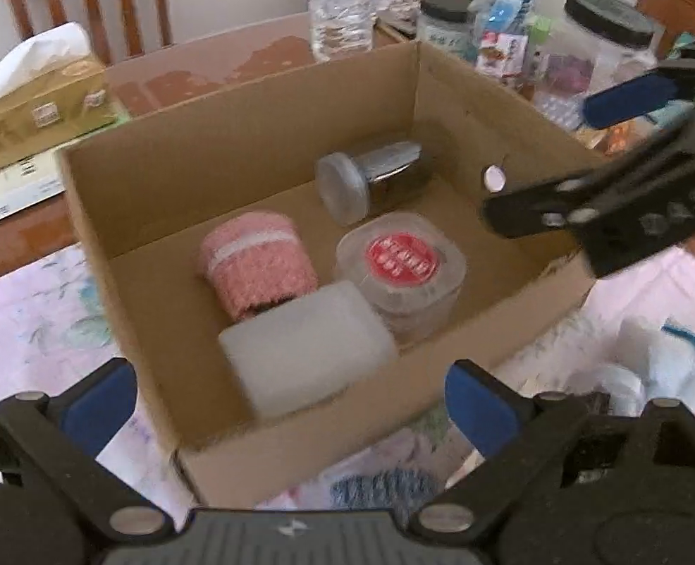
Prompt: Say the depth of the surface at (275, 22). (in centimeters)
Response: 63.5 cm.

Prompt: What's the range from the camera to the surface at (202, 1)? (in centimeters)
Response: 118.3 cm.

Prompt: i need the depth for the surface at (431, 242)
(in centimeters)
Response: 33.7 cm.

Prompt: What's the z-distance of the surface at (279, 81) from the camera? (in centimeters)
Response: 34.0 cm.

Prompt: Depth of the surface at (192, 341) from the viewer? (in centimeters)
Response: 32.4 cm.

